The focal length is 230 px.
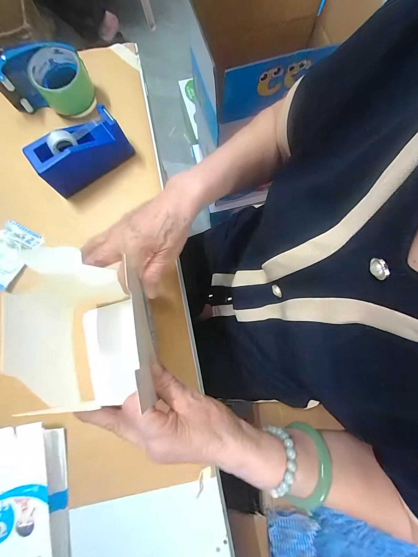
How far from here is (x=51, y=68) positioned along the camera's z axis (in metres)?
0.417

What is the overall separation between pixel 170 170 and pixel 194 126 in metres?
0.236

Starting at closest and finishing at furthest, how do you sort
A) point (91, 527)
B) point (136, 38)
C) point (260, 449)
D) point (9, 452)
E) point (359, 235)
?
1. point (359, 235)
2. point (260, 449)
3. point (9, 452)
4. point (91, 527)
5. point (136, 38)

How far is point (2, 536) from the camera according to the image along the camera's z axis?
29.3cm

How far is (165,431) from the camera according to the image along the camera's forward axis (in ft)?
0.652

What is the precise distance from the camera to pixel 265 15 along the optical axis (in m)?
0.507

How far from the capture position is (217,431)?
20.9cm

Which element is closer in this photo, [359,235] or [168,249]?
[359,235]

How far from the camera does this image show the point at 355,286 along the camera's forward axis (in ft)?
0.651

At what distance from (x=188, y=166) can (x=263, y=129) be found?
3.107 feet

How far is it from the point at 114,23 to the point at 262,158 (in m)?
1.632

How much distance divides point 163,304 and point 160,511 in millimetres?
353

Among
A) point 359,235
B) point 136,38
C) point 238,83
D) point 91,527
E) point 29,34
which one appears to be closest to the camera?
point 359,235

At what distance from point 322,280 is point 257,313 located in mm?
128

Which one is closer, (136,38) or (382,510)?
(382,510)

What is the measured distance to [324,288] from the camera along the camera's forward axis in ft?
0.730

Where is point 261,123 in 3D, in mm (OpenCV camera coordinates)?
(74, -219, 328)

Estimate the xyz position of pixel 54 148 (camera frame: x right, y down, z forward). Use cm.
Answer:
(-23.5, -19.9, 35.5)

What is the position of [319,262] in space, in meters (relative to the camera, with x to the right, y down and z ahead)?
(0.105, -0.016, 0.222)

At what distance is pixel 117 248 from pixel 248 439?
0.237 metres

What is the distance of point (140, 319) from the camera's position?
10.64 inches

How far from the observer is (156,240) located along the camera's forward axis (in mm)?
254
